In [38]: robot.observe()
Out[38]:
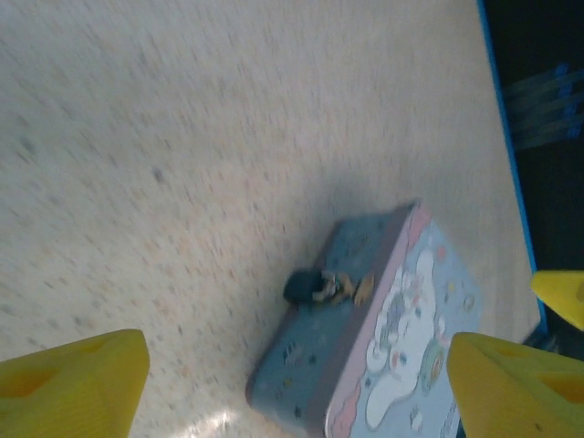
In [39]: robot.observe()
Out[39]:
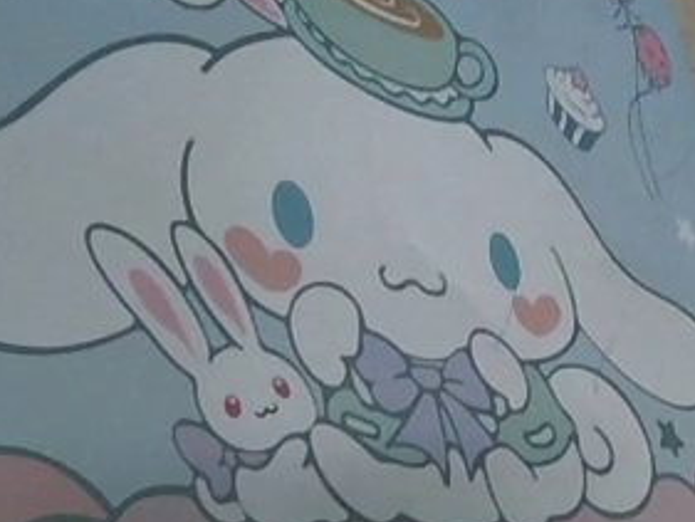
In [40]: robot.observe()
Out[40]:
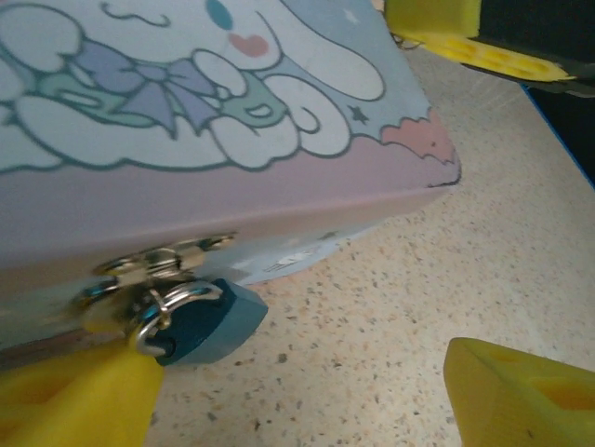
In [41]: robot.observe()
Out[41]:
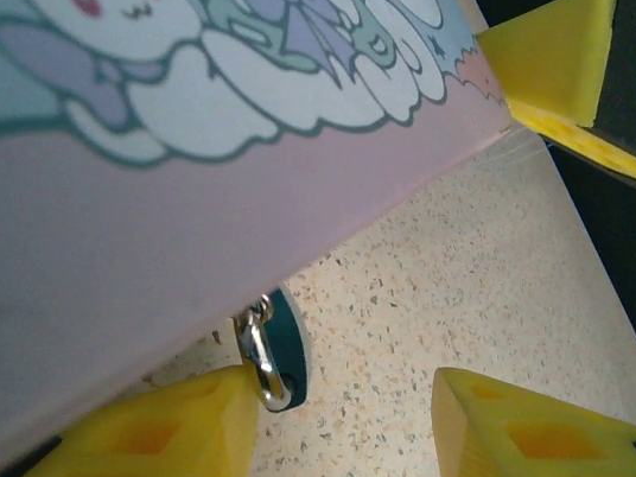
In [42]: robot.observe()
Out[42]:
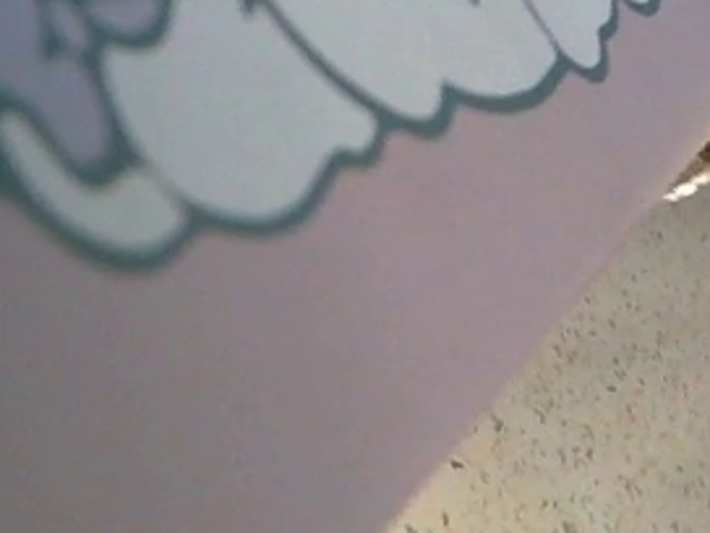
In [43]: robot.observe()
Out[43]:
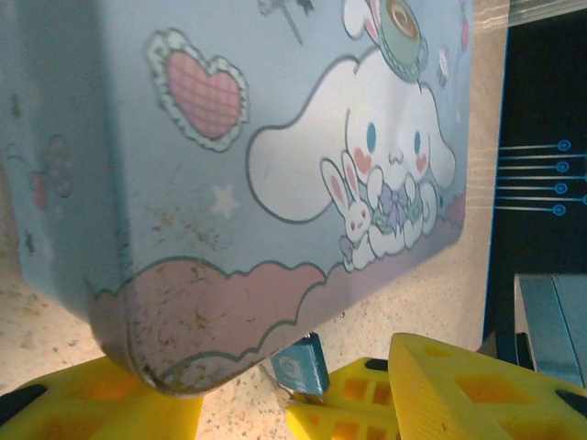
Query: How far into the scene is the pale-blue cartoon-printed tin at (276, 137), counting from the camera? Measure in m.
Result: 0.071 meters.
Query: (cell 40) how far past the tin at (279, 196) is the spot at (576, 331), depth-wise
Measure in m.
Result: 0.207 meters.
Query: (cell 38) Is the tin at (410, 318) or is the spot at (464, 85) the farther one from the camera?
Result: The spot at (464, 85).
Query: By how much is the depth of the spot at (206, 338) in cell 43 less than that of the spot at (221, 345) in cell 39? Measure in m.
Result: 0.033 meters.
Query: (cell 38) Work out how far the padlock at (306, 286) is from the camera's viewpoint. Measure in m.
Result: 0.250 meters.
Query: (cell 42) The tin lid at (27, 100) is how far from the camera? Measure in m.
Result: 0.043 meters.
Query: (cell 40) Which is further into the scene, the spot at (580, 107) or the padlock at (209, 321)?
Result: The spot at (580, 107).
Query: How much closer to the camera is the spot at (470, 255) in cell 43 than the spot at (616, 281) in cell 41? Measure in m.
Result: 0.089 meters.
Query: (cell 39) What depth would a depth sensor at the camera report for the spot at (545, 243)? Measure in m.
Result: 0.138 meters.
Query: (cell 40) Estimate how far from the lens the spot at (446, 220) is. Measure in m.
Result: 0.234 meters.
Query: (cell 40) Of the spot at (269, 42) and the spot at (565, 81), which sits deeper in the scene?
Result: The spot at (565, 81).
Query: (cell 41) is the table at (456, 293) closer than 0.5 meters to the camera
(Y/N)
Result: Y.
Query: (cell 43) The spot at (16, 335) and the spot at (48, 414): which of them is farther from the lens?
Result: The spot at (16, 335).
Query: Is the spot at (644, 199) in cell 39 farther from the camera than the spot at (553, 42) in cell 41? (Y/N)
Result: Y.
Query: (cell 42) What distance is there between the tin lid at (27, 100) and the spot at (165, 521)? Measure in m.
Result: 0.020 meters.
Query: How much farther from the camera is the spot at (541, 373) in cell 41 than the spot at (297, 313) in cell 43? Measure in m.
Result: 0.186 meters.
